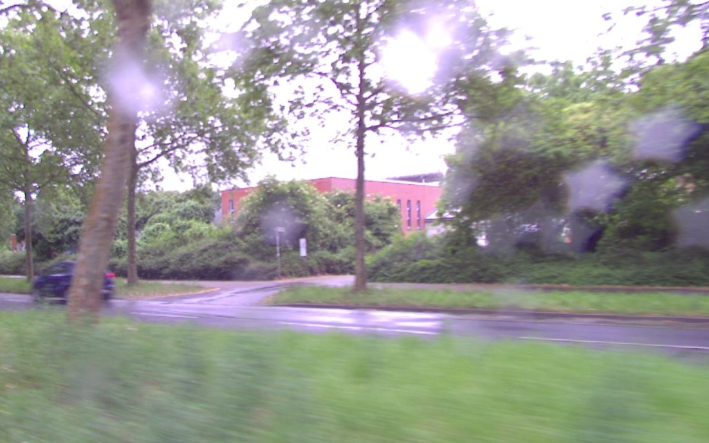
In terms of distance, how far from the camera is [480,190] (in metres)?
25.4

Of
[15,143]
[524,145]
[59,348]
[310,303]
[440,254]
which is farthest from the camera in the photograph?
[15,143]

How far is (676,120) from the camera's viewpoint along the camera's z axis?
17.9 meters

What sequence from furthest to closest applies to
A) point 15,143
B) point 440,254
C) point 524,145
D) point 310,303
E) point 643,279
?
point 15,143
point 440,254
point 524,145
point 643,279
point 310,303

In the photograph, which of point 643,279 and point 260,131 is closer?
point 643,279

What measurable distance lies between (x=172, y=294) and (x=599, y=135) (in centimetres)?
1748

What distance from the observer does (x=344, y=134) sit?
2610 cm

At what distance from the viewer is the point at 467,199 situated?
83.5ft

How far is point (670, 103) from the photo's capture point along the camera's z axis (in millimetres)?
17726

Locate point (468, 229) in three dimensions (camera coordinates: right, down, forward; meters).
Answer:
(4.87, 0.38, 29.24)

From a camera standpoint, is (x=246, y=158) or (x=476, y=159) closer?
(x=476, y=159)

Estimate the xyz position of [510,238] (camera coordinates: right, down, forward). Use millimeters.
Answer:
(7162, 801, 31530)

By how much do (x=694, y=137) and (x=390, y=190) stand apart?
100ft

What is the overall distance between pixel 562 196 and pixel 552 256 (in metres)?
2.55

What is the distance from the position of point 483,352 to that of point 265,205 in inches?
1136

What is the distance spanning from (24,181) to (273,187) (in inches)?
514

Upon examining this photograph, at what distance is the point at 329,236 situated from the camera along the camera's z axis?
38482 millimetres

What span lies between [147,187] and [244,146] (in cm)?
785

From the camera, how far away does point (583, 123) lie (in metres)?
25.5

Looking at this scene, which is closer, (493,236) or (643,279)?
(643,279)

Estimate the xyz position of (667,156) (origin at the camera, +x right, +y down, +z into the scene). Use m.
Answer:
(9.10, -1.83, 20.68)

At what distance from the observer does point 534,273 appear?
24180 millimetres

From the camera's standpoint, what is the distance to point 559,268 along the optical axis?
79.9 ft
